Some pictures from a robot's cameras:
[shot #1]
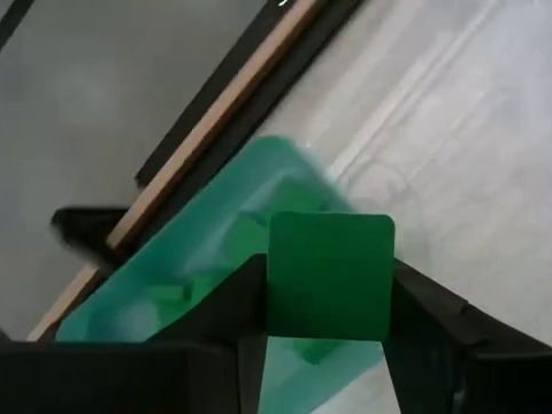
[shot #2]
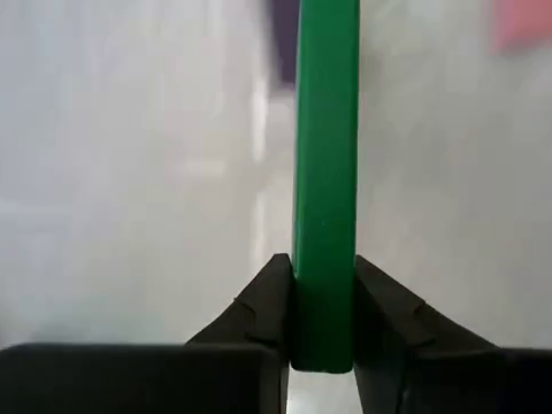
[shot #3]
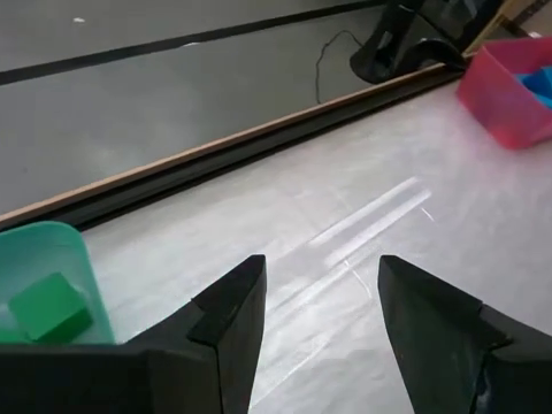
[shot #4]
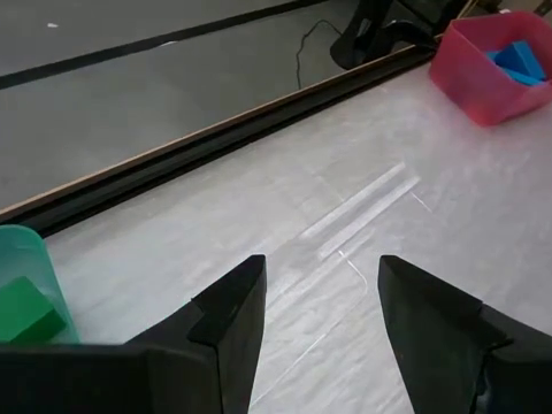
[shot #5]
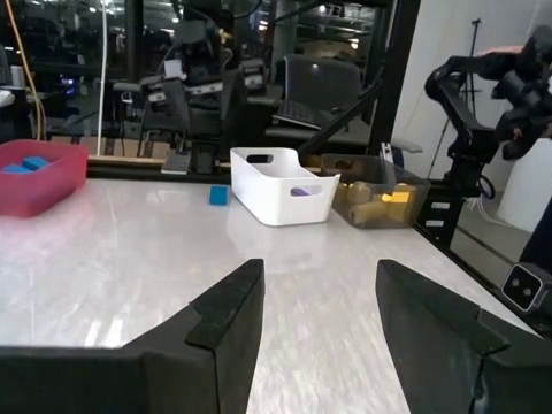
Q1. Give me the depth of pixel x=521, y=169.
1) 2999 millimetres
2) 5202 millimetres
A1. 1

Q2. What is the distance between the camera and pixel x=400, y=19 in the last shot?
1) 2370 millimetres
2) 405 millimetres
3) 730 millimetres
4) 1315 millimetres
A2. 3

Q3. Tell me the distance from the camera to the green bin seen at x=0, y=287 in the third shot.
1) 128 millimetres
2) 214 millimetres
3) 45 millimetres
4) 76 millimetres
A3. 2

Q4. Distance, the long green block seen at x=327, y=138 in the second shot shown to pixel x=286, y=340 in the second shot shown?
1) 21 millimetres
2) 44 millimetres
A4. 2

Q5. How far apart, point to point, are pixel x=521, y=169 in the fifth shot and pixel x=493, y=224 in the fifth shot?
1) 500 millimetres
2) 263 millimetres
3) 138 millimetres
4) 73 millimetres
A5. 1

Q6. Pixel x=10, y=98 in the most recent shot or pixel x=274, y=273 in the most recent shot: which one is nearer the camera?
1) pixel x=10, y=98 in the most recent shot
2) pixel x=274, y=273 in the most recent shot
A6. 2

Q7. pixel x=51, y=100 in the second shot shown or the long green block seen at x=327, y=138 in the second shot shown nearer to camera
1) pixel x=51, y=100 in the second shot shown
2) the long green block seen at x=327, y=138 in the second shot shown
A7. 2

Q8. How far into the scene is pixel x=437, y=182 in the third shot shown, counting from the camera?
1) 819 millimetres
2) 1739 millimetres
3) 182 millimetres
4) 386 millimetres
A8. 4

